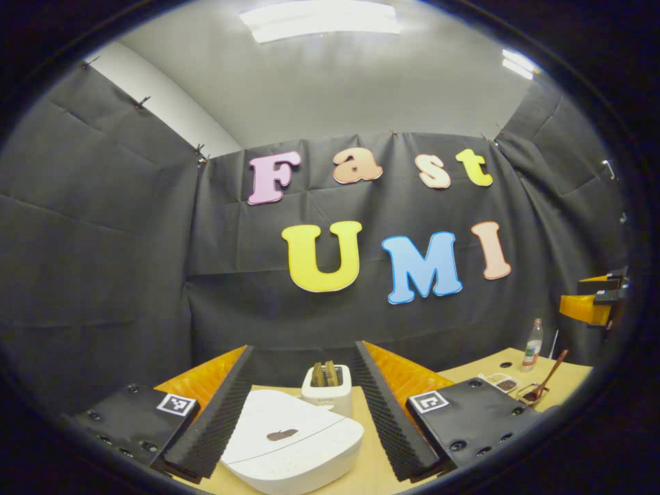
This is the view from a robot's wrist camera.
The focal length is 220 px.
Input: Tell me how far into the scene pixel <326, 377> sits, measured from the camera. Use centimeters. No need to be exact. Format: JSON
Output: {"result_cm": 56}
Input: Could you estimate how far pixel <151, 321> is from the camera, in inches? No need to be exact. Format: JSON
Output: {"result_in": 26}
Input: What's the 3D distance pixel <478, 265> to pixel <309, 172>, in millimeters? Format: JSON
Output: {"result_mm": 985}
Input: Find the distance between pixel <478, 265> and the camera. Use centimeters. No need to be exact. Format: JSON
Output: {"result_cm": 83}
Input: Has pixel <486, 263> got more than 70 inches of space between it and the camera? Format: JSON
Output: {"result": false}
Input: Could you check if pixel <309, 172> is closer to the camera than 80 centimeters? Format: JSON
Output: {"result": false}
